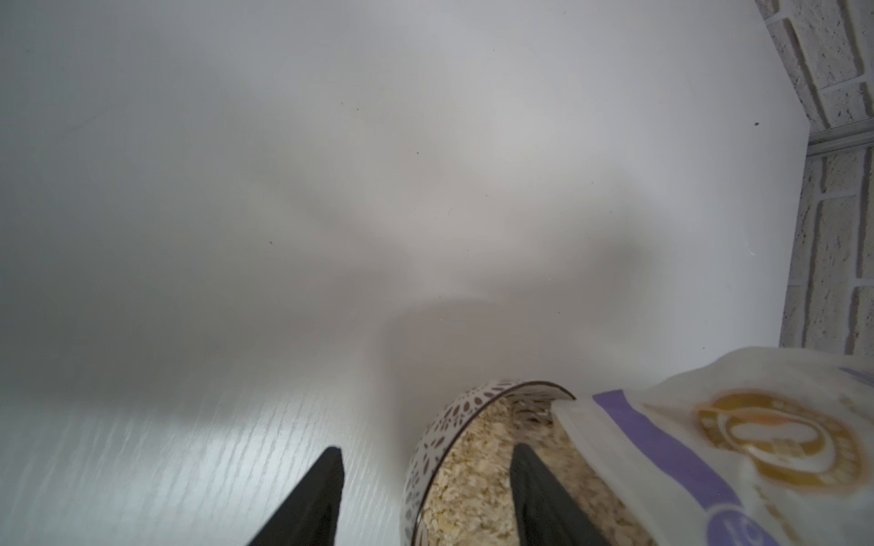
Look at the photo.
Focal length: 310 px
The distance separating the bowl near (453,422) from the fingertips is 0.04 m.
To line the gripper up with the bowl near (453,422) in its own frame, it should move 0.01 m to the right and 0.02 m down.
